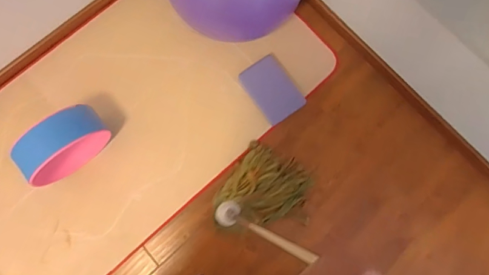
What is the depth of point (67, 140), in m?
1.077
